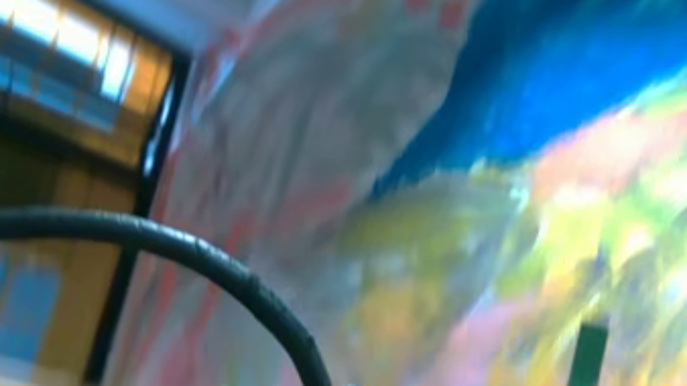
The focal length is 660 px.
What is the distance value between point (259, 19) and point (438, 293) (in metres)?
1.40

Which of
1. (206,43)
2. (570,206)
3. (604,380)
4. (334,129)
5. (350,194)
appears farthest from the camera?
(206,43)

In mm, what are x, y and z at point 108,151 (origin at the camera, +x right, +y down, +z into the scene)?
(-864, -153, 2424)

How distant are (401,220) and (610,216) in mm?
480

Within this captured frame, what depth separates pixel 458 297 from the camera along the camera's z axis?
1.25 metres

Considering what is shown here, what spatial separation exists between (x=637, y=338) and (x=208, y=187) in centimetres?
149.6

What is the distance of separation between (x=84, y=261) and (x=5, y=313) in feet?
0.90

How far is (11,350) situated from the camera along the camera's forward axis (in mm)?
1942

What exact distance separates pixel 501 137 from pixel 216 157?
1.15 meters

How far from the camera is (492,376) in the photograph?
1119 millimetres

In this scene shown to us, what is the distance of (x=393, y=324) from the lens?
1347 millimetres

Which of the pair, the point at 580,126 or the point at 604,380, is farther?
the point at 580,126

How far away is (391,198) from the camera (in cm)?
149.6

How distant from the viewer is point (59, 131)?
233.4 centimetres

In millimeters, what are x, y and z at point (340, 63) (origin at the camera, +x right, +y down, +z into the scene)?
(-9, -357, 1839)

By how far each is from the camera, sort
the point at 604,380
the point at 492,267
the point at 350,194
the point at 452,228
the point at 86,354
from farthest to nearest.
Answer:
1. the point at 86,354
2. the point at 350,194
3. the point at 452,228
4. the point at 492,267
5. the point at 604,380

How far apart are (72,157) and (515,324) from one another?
5.877 feet

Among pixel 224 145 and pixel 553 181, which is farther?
pixel 224 145

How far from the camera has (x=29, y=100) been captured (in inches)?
89.95

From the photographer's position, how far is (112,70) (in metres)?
2.45

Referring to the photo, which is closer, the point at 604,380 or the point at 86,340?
the point at 604,380

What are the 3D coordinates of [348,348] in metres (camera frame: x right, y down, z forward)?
(0.010, 0.333, 1.415)

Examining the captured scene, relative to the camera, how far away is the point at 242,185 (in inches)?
78.54
